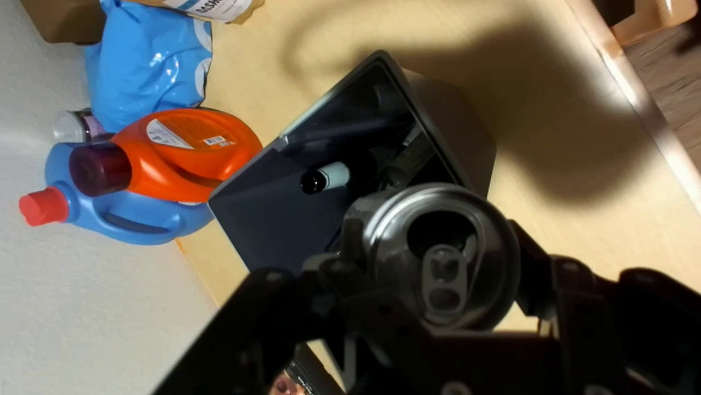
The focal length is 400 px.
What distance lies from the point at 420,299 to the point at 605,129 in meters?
0.532

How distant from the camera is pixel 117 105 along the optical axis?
0.737 meters

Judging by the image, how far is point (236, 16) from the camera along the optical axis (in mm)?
704

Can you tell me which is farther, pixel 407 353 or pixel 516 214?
pixel 516 214

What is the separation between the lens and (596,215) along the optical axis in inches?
22.60

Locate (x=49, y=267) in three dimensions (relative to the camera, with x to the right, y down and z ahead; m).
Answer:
(-0.542, 0.123, 0.714)

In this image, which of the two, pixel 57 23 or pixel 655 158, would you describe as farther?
pixel 57 23

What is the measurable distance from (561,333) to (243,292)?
7.8 centimetres

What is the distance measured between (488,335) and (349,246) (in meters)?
0.056

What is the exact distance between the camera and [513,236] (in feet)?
0.467

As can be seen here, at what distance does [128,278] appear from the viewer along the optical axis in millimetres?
806

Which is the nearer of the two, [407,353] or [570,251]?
[407,353]

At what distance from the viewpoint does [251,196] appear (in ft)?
1.392

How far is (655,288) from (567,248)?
0.546 metres

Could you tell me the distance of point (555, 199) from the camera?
59.1cm

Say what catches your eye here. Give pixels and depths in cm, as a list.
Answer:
- bin (262, 213): 42.7 cm

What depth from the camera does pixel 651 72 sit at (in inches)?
45.40

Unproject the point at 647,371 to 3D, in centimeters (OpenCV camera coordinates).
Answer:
(8.1, 4.8, 11.1)
